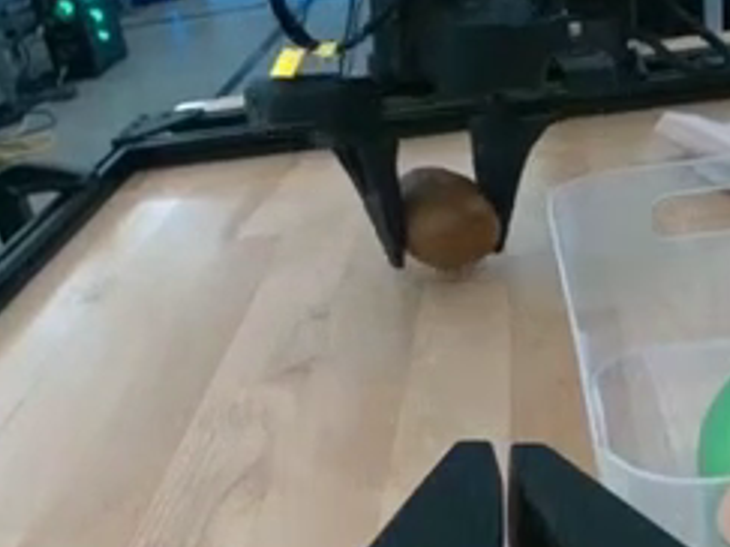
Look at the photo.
gripper aperture needed for the kiwi at (x=452, y=220)?
49 mm.
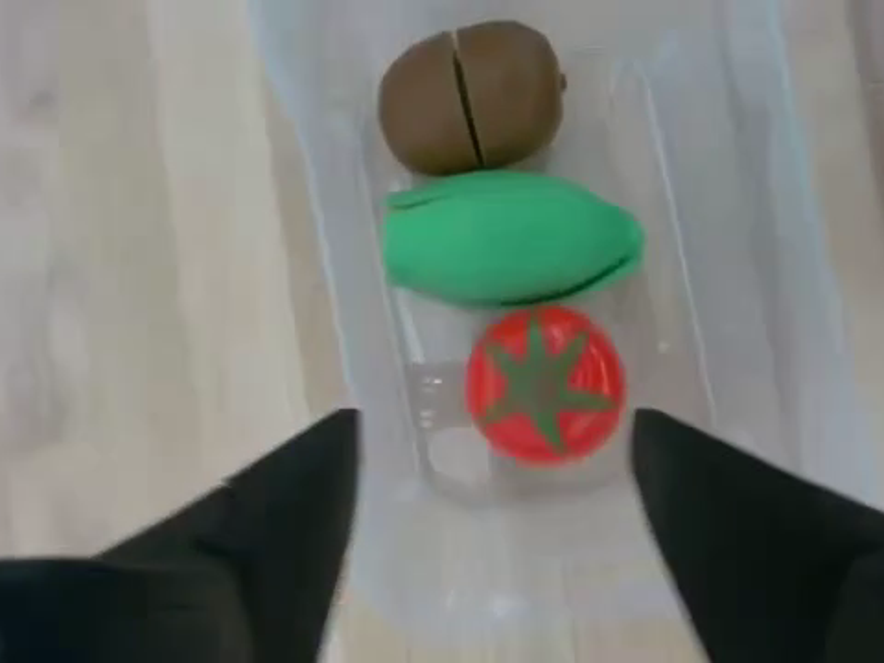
gripper aperture needed for the red tomato at (x=544, y=380)?
52 mm.
